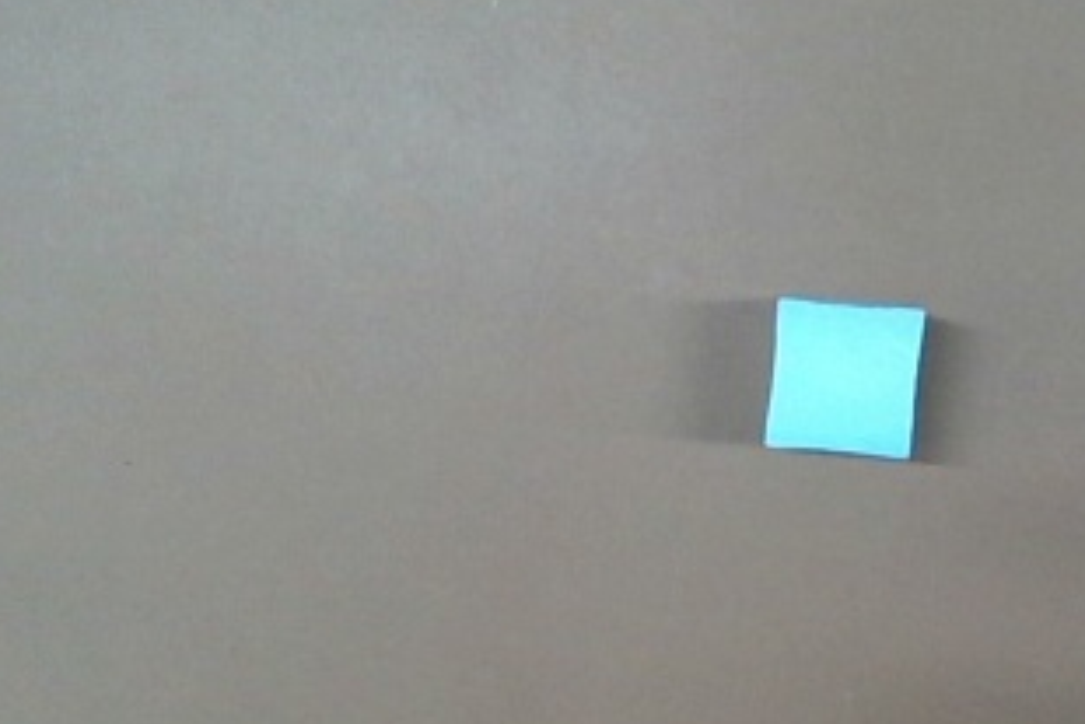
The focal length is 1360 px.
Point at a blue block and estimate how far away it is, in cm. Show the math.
Position in the image: (845, 362)
Edge pixels: (838, 448), (853, 305)
Size in the image = sqrt((853 - 838)**2 + (448 - 305)**2) = 144 px
Actual size ~ 5.8 cm
Depth = focal length * actual size / size in the image = 1360 * 5.8 / 144 = 54.8 cm
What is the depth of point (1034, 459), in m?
0.61
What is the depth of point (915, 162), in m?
0.59
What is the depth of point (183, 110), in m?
0.60
